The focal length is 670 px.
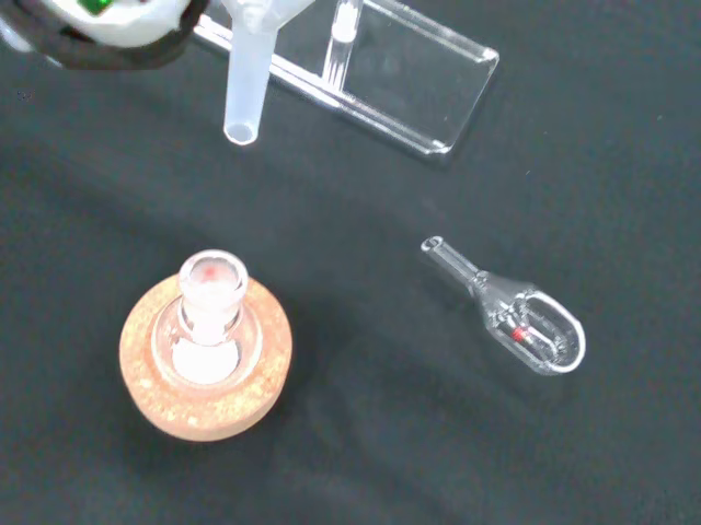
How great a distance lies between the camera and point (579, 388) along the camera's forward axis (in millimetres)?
375

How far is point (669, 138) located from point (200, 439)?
37.3 centimetres

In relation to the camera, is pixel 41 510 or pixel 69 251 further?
pixel 69 251

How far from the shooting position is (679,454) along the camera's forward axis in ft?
1.211

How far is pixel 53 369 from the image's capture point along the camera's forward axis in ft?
1.070

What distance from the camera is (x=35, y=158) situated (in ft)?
1.224

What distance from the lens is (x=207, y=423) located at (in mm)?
304

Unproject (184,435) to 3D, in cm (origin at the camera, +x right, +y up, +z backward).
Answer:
(-7.7, -7.9, -30.7)

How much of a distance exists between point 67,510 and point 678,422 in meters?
0.319

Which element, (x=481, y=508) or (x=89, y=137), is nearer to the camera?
(x=481, y=508)

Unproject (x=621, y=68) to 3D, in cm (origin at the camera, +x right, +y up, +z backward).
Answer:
(19.5, 14.3, -49.2)

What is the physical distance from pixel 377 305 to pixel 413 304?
21 millimetres

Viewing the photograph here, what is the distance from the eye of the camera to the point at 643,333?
398 mm

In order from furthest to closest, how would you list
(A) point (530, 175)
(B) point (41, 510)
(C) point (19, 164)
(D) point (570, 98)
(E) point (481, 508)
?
(D) point (570, 98) → (A) point (530, 175) → (C) point (19, 164) → (E) point (481, 508) → (B) point (41, 510)

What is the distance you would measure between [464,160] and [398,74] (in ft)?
0.248

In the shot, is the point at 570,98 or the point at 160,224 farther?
the point at 570,98

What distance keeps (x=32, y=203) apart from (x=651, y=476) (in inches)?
14.21

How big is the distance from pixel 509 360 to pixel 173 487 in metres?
0.188

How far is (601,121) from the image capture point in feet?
1.529

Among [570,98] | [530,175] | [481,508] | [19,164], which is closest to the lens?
[481,508]

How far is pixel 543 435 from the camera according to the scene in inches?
14.13

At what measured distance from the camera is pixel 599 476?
355mm

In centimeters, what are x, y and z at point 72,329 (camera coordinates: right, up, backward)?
(-14.0, -3.3, -33.6)
